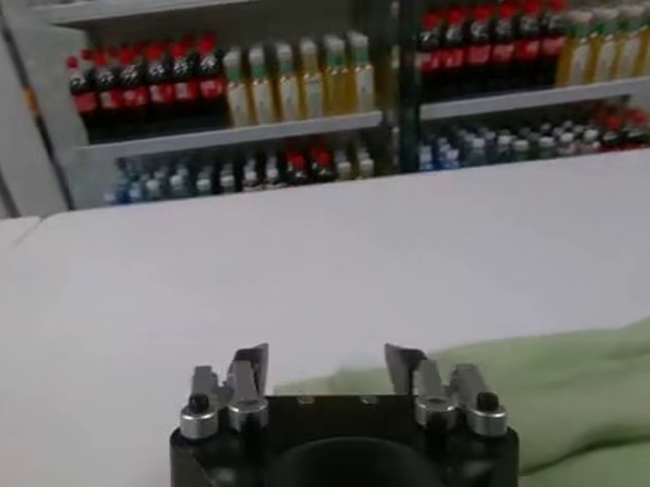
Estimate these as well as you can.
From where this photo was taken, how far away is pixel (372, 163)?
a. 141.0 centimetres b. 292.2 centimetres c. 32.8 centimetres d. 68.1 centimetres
a.
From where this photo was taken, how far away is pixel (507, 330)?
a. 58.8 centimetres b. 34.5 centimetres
b.
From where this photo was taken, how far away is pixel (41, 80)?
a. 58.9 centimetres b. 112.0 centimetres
b.
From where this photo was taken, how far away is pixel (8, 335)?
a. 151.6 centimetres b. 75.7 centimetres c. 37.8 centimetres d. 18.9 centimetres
c.
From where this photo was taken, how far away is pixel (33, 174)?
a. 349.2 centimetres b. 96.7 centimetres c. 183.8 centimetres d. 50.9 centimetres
c.
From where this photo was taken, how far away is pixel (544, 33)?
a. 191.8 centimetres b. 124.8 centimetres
b.
